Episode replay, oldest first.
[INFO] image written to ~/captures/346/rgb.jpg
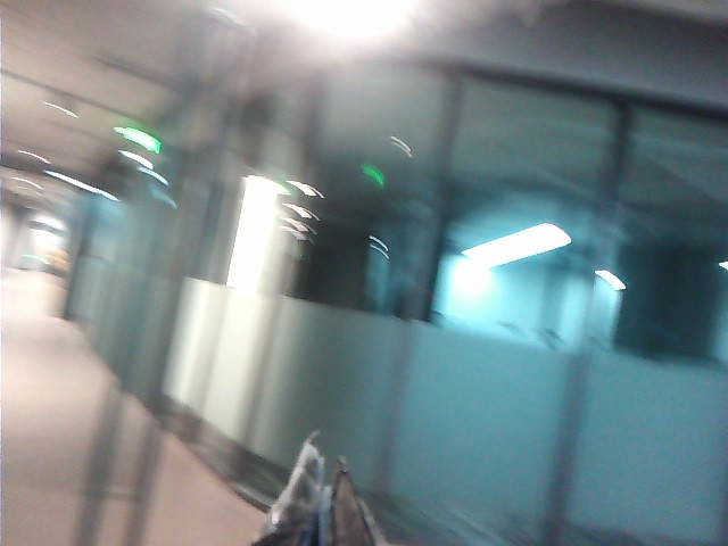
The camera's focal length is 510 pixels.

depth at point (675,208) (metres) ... 3.24
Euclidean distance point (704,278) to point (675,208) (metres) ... 0.46
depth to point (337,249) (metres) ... 2.98
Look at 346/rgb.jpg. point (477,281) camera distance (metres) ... 3.19
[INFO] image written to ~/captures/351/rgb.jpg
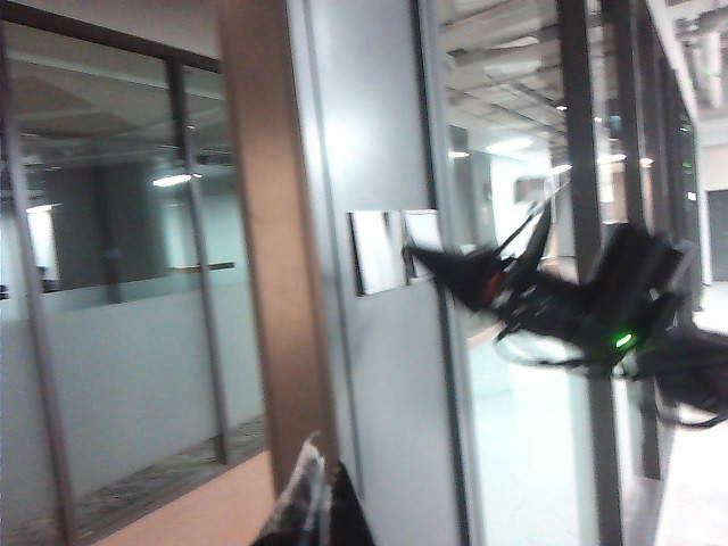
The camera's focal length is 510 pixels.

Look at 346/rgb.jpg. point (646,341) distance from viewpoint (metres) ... 3.26
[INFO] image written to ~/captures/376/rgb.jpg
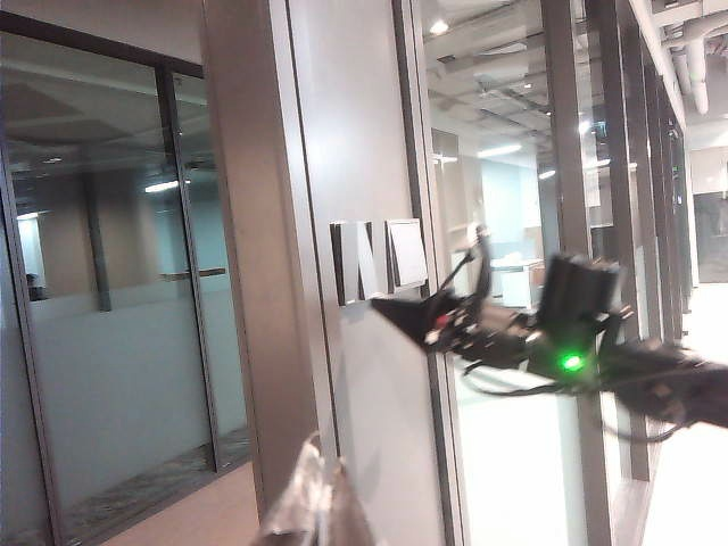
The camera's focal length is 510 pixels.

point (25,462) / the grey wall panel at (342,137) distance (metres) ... 2.78
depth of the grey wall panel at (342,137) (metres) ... 0.61
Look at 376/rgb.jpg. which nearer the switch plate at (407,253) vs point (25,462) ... switch plate at (407,253)
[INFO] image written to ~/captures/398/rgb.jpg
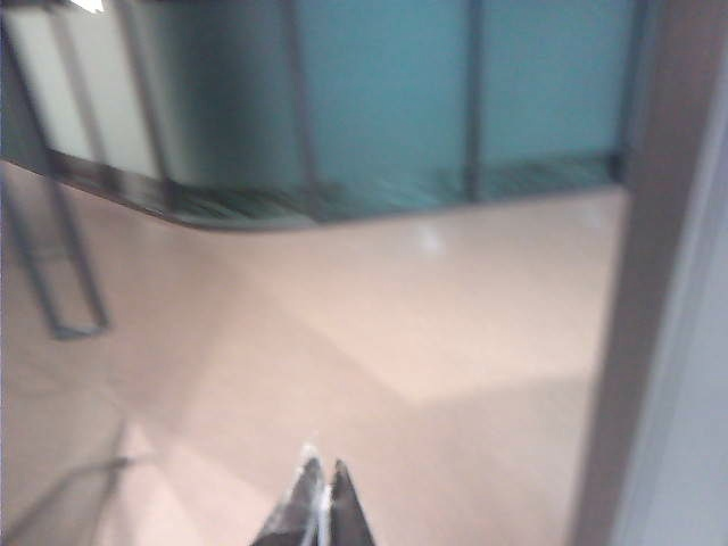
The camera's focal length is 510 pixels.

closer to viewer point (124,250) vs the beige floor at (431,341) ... beige floor at (431,341)
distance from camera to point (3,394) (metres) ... 1.74
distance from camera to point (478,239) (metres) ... 2.83
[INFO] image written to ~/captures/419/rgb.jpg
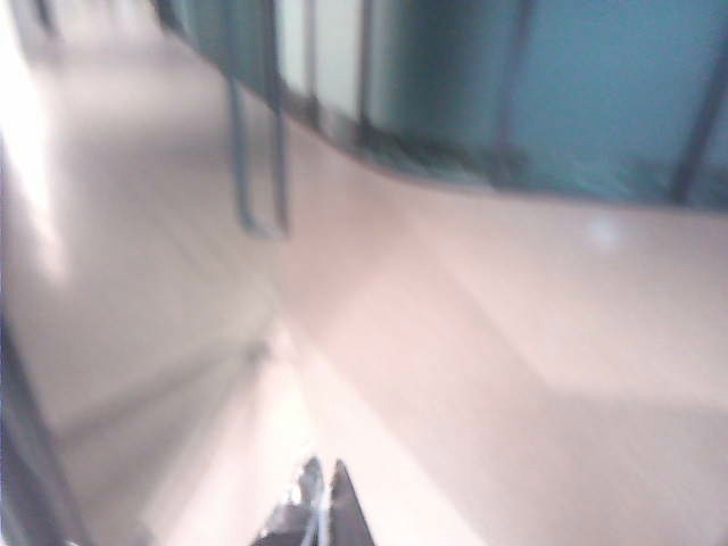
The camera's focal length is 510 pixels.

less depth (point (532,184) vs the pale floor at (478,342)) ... pale floor at (478,342)
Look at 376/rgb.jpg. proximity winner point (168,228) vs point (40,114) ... point (40,114)
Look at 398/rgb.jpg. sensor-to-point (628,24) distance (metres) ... 2.99
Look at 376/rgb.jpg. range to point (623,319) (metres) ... 0.44
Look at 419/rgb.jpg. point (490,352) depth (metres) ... 1.67
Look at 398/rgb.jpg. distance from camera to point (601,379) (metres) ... 0.68
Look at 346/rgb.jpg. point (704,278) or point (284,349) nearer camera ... point (284,349)
